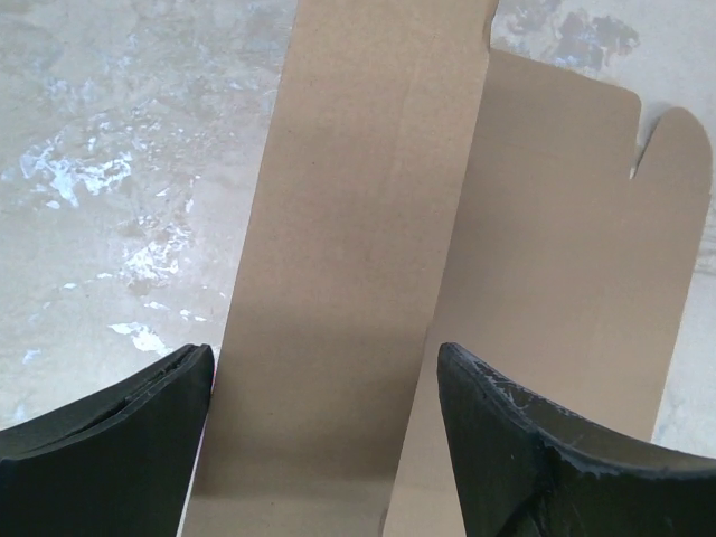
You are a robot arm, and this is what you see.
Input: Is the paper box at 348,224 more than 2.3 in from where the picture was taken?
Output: yes
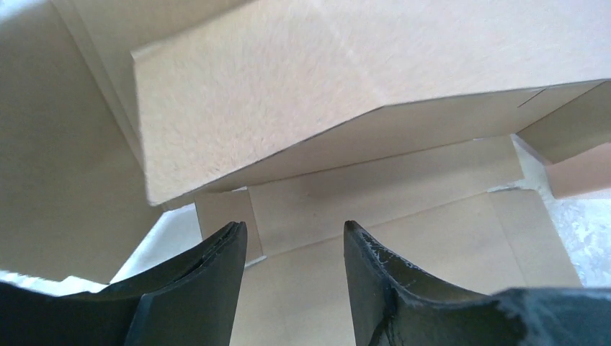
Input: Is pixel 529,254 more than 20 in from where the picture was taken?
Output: no
